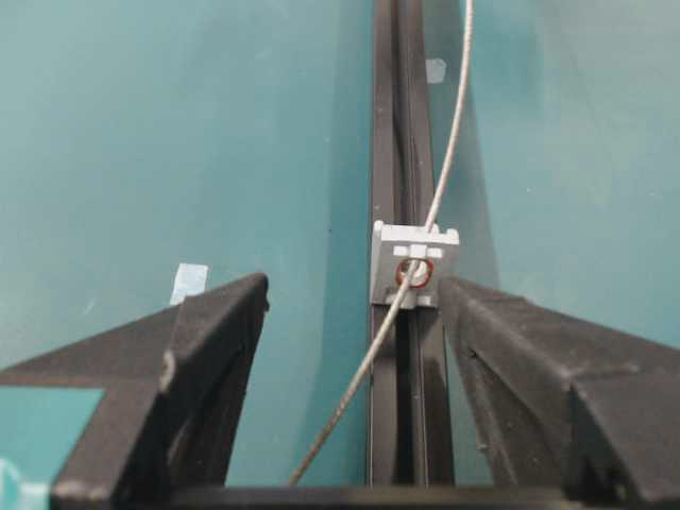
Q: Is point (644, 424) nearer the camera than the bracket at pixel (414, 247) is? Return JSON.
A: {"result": true}
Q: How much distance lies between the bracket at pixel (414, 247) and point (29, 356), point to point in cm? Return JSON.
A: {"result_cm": 12.7}
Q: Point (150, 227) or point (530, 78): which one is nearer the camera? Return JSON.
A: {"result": "point (150, 227)"}
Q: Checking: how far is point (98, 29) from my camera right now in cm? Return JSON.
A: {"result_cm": 32.7}
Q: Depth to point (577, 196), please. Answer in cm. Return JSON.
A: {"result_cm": 27.2}
